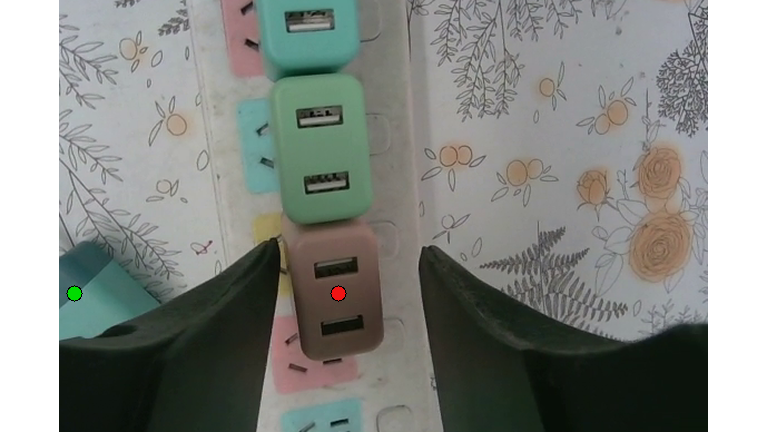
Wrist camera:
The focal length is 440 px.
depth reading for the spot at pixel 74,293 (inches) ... 6
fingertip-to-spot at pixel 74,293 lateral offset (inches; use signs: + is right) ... -4
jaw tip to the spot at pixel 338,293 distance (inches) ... 1
